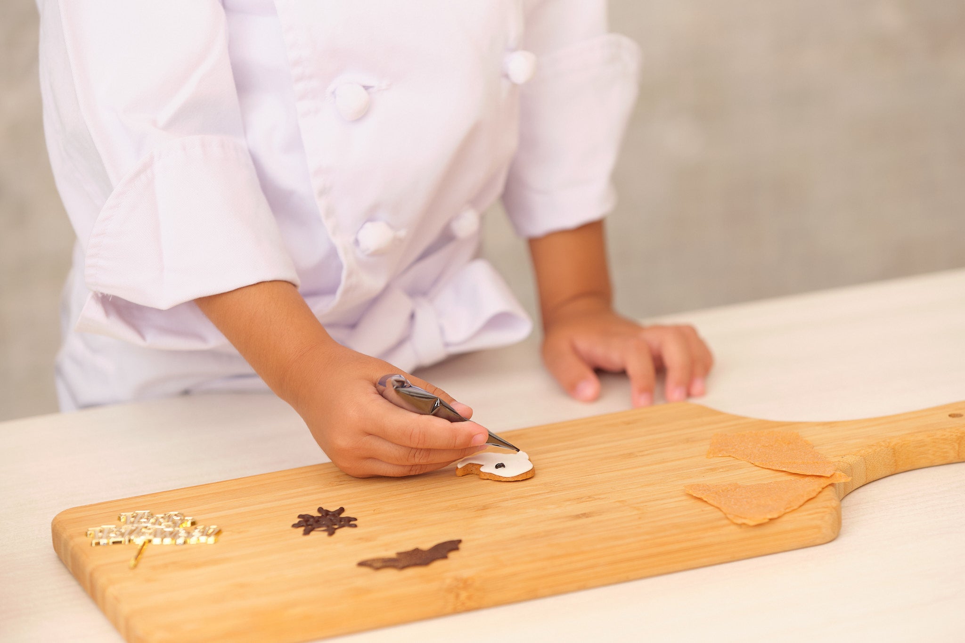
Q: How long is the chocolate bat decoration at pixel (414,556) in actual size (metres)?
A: 0.057m.
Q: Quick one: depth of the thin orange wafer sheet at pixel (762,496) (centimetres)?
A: 86.8cm.
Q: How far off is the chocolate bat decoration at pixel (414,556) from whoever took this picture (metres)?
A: 0.811m.
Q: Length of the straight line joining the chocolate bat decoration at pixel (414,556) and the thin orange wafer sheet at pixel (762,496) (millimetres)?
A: 220mm.
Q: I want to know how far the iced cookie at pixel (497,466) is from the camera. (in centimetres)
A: 92.0cm.
